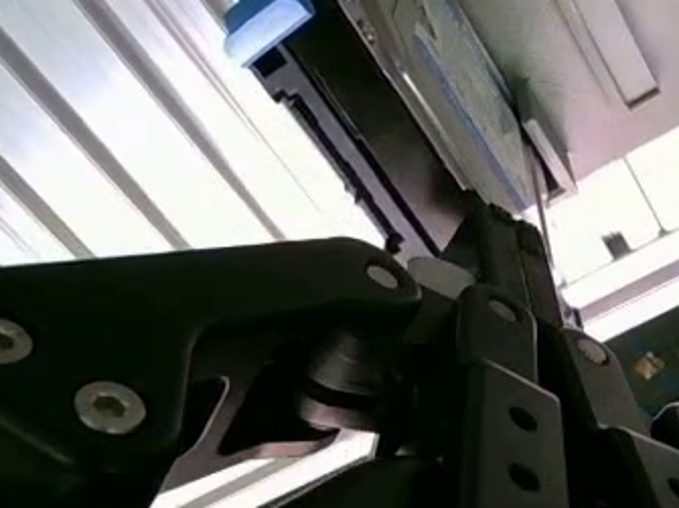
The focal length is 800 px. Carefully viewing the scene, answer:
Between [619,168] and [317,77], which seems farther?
[619,168]

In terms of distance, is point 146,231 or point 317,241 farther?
point 146,231

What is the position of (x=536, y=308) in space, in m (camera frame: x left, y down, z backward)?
(-0.033, 0.009, -0.130)

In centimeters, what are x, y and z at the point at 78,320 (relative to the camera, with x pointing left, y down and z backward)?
(2.6, 0.7, -8.5)

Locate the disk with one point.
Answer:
(426, 51)

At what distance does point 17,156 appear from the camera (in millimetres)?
347

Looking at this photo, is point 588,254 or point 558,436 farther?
point 588,254

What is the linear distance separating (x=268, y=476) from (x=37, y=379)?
14.16 inches

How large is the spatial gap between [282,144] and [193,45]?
49mm

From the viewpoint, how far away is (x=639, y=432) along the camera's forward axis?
4.22 inches

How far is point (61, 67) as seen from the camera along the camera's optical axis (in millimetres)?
326

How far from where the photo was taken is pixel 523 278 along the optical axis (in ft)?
0.453

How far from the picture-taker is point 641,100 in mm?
285

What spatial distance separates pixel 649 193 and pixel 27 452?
0.297m

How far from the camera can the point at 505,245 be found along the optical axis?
14.6 cm

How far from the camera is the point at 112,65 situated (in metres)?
0.323

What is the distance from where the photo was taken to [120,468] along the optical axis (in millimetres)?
72
